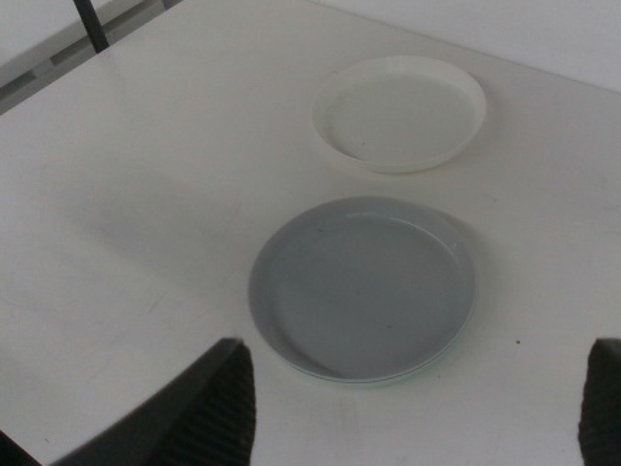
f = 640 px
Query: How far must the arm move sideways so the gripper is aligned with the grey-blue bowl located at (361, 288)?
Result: Just about 0.029 metres left.
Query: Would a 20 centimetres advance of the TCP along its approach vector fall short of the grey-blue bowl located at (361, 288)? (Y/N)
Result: Y
